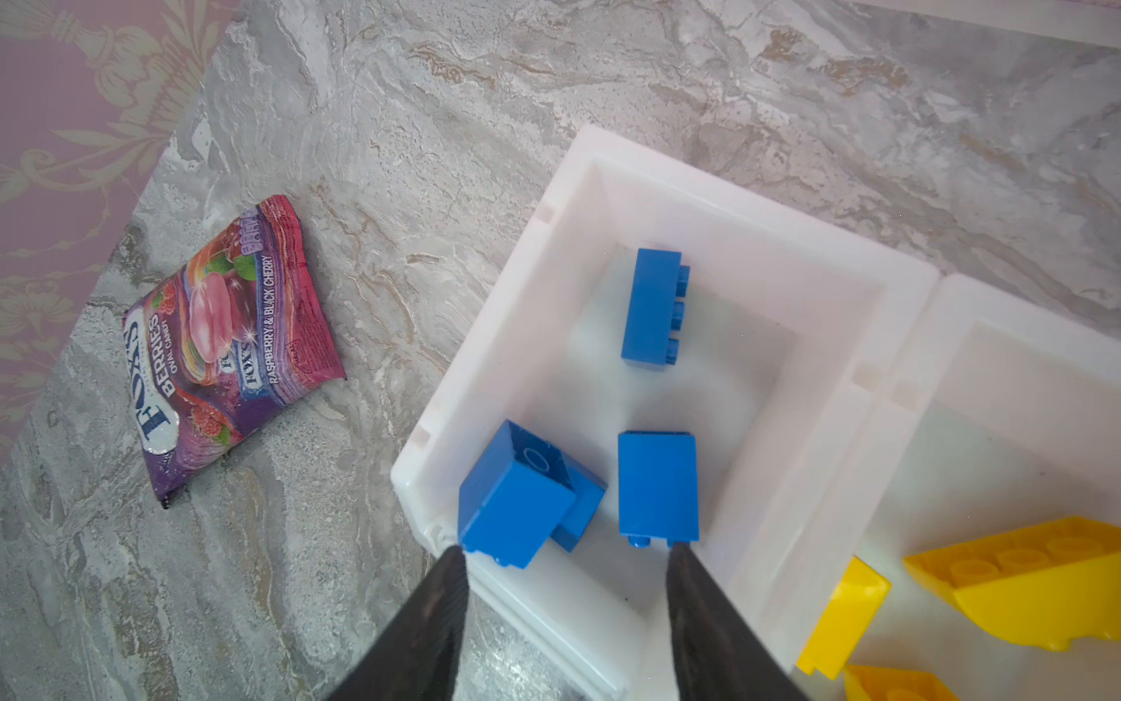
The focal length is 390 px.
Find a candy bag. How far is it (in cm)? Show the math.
Location: (227, 337)
Edge pixels: (170, 277), (272, 416)
Size in pixels = sqrt((272 - 170)^2 + (416 - 277)^2) = 172 px
True size: about 11.1 cm
Distance = focal length * true size / size in pixels = 390 * 11.1 / 172 = 25.2 cm
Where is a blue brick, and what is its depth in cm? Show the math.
Location: (655, 456)
Edge pixels: (619, 489), (697, 487)
Size in pixels = sqrt((697 - 619)^2 + (489 - 487)^2) = 78 px
True size: about 3.2 cm
Distance = focal length * true size / size in pixels = 390 * 3.2 / 78 = 16.0 cm
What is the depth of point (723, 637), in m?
0.07
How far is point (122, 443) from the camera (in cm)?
28.5
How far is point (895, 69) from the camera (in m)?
0.20
